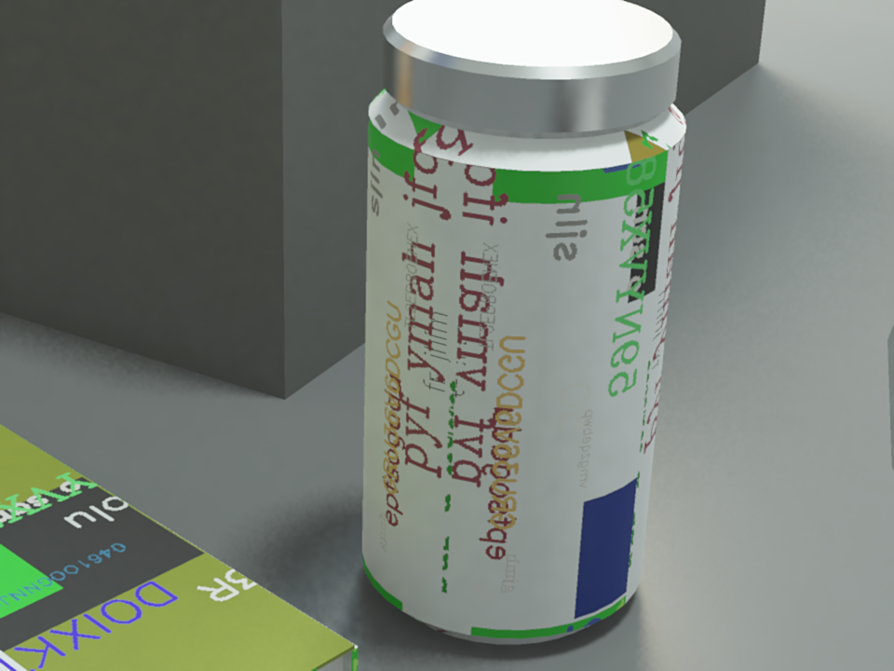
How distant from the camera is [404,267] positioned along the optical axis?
0.366 meters

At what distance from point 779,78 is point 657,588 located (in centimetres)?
42.9

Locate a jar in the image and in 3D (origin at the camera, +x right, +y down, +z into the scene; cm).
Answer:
(516, 309), at (1.4, -0.5, 35.8)

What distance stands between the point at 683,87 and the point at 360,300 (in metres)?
0.260

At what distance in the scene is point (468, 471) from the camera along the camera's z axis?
377 mm

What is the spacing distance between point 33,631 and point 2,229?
0.197 metres

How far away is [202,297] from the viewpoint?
506mm

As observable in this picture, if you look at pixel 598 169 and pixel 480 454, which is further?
pixel 480 454

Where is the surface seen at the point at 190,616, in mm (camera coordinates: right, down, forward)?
(-56, 61, 379)

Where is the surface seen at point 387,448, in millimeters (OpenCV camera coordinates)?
(-13, 25, 389)

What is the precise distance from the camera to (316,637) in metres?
0.373

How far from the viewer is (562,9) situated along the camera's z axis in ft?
1.238

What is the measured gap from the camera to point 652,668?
39.6 cm

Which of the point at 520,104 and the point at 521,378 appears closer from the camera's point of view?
the point at 520,104

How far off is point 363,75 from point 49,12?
0.091 metres

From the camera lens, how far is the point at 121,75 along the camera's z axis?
1.608ft

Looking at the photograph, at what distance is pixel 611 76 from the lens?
343mm

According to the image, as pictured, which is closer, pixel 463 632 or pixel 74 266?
pixel 463 632
